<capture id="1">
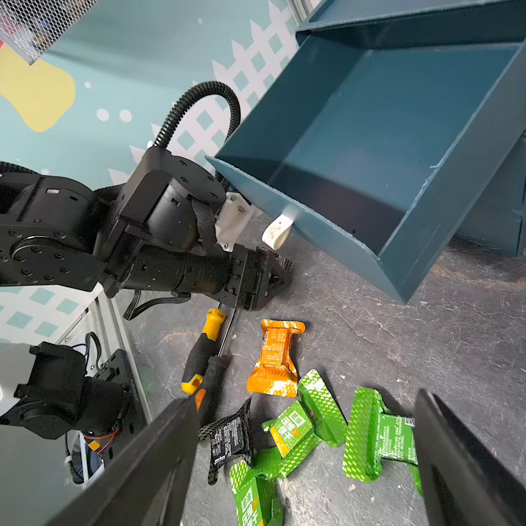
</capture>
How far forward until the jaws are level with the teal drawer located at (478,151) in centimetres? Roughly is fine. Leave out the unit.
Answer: 9
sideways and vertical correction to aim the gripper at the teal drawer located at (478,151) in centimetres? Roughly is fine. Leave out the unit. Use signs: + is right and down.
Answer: [9, -6]
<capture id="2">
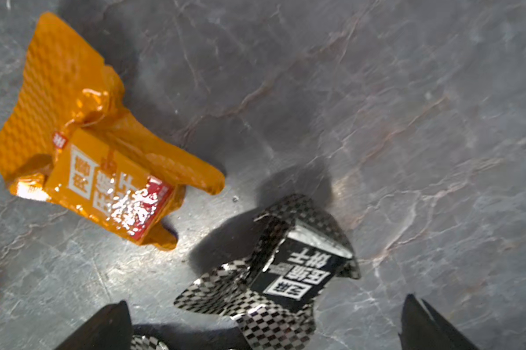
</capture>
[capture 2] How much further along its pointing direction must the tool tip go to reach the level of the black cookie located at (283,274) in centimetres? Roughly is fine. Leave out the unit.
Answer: 3
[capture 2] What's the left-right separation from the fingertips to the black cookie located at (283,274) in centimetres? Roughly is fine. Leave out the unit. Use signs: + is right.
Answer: 1
